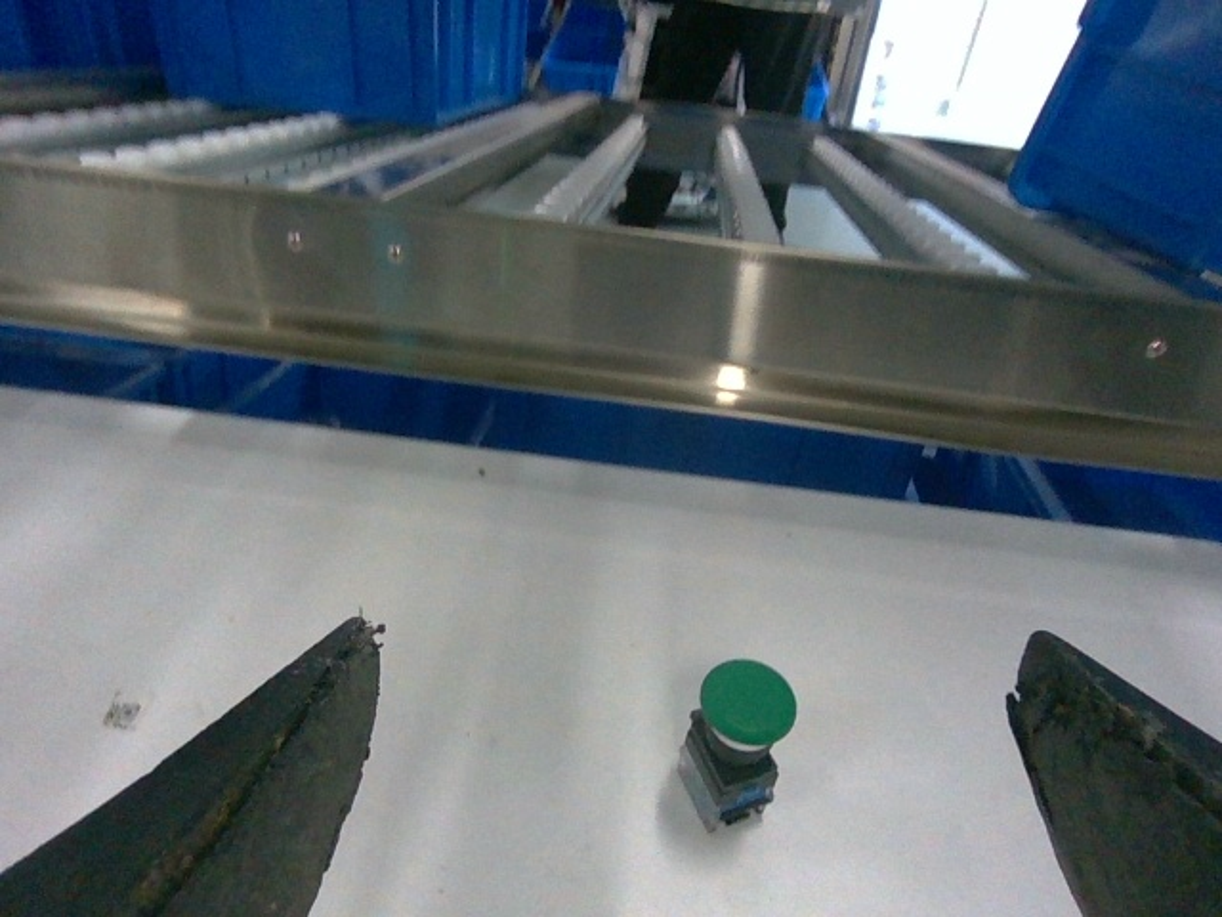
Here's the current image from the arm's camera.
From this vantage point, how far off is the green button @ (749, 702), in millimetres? 300 millimetres
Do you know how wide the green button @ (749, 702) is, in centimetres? 3.7 centimetres
